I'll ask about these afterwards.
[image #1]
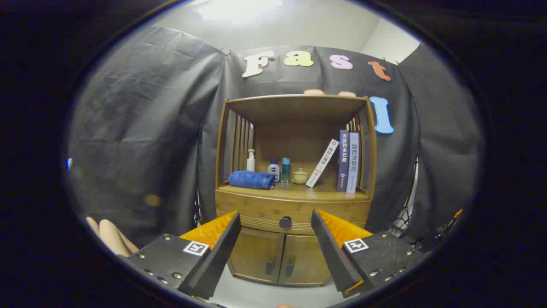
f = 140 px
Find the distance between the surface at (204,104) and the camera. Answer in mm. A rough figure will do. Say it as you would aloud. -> Eight hundred twelve millimetres
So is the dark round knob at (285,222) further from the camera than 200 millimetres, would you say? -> Yes
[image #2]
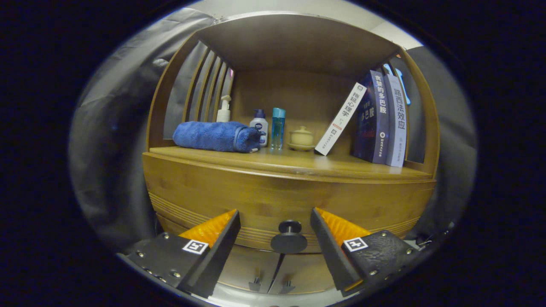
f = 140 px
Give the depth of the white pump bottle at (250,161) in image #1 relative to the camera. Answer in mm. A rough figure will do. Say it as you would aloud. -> Seven hundred sixteen millimetres
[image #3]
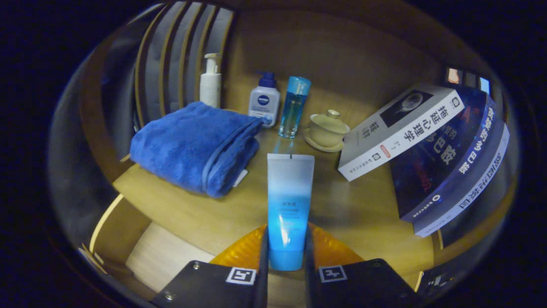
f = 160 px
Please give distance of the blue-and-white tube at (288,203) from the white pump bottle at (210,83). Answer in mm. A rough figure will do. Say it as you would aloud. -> Three hundred one millimetres
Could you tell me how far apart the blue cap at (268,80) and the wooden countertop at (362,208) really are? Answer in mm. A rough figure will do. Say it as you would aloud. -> Two hundred ninety-five millimetres
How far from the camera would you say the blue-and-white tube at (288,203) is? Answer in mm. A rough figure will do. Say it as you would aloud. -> One hundred ten millimetres
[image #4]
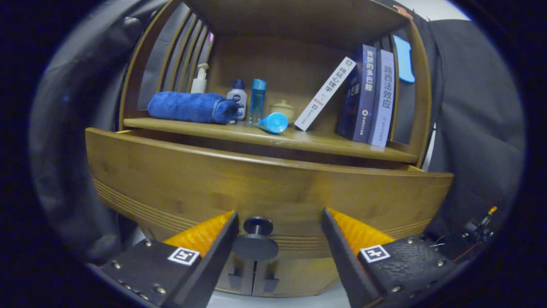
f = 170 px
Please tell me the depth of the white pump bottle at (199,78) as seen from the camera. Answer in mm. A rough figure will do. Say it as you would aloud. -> Four hundred twenty-three millimetres
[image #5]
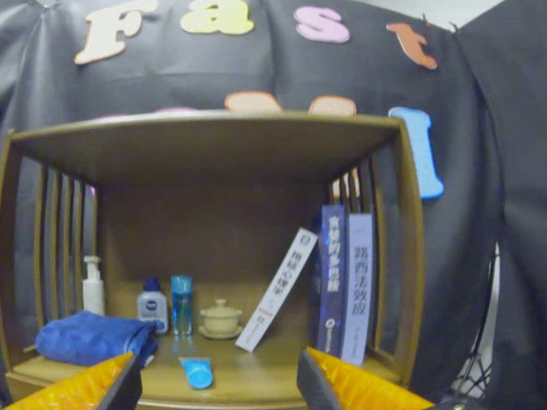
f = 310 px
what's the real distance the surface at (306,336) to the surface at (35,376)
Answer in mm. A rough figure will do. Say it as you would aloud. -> Four hundred seventy-eight millimetres
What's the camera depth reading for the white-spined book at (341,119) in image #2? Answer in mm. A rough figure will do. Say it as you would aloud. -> Three hundred two millimetres
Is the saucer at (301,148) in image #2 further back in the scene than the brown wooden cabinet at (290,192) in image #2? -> Yes
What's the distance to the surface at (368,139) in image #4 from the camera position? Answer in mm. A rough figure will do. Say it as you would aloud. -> Three hundred nineteen millimetres
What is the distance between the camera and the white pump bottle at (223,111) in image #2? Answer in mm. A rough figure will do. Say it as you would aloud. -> Four hundred five millimetres
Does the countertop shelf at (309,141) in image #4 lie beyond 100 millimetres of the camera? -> Yes
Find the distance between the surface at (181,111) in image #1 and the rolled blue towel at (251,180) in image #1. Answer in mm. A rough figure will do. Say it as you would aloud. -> Six hundred forty-four millimetres
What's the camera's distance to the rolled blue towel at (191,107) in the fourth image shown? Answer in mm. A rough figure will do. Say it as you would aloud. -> Two hundred fifty-seven millimetres
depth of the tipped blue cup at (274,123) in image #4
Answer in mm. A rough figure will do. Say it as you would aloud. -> Two hundred forty-two millimetres
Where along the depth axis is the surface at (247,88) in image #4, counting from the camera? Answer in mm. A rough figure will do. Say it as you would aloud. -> Five hundred twenty millimetres
